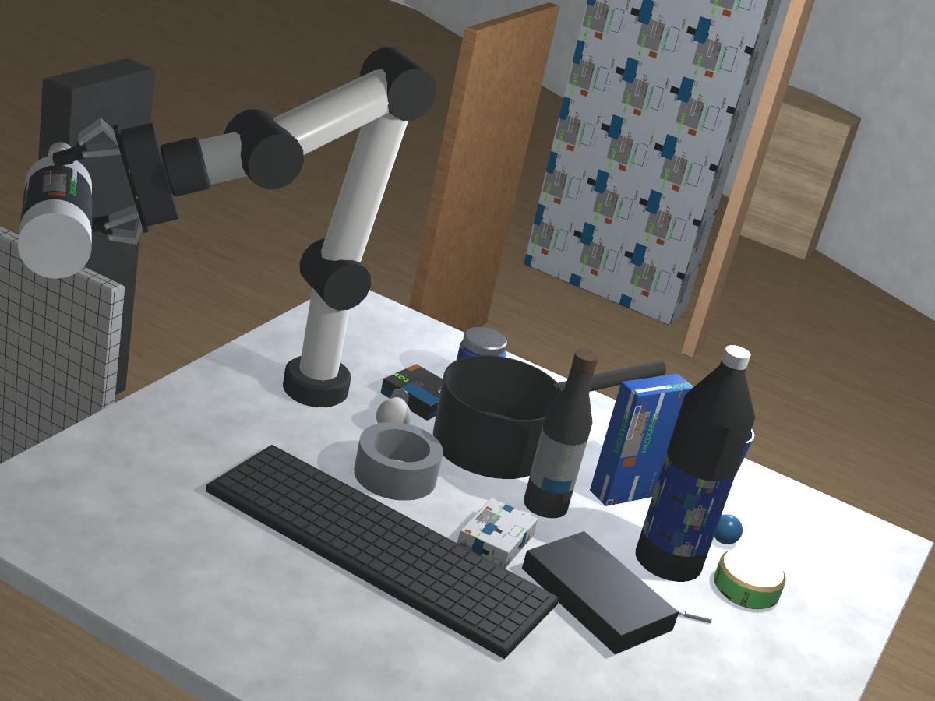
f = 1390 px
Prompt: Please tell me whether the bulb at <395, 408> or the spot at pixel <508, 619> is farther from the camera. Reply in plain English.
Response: It would be the bulb at <395, 408>.

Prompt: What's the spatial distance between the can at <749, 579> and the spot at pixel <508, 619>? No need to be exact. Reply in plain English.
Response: Roughly 1 foot.

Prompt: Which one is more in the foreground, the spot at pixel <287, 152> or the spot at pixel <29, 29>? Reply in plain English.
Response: The spot at pixel <287, 152>.

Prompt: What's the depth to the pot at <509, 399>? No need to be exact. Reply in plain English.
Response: Roughly 7 feet.

